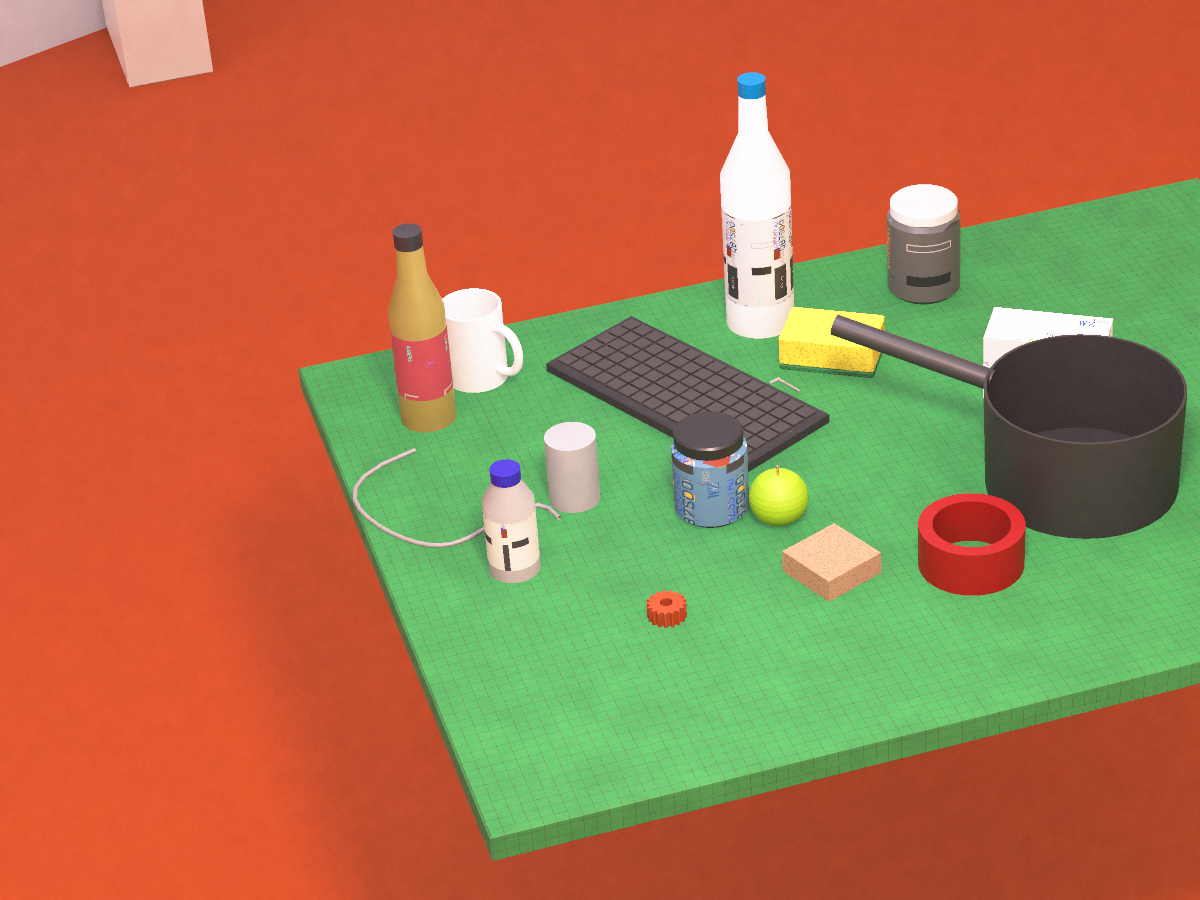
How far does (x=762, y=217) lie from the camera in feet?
10.216

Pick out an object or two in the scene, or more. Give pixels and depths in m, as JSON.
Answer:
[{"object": "mug", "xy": [479, 341], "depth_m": 3.110}]

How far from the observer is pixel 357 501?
2.981 meters

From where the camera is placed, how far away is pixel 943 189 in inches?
126.69

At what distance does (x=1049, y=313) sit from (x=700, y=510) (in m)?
0.458

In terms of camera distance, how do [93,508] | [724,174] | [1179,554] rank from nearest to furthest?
[1179,554] → [724,174] → [93,508]

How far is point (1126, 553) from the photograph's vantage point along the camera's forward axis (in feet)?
9.289

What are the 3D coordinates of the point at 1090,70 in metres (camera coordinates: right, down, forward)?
(0.851, -0.659, 5.015)

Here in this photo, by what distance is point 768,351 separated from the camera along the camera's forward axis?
317.7 cm

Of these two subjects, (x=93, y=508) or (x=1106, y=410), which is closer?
(x=1106, y=410)

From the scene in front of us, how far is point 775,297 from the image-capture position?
3.174 metres

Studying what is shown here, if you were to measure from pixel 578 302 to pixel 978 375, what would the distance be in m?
1.639

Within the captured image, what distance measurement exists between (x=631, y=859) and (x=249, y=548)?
85.0 cm

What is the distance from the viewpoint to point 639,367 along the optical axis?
3.135 m

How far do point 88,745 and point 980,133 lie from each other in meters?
1.971

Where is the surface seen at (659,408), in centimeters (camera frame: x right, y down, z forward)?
(6.3, -4.4, 306.6)

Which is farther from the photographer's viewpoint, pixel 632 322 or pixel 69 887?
pixel 69 887

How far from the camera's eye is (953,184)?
4.715 m
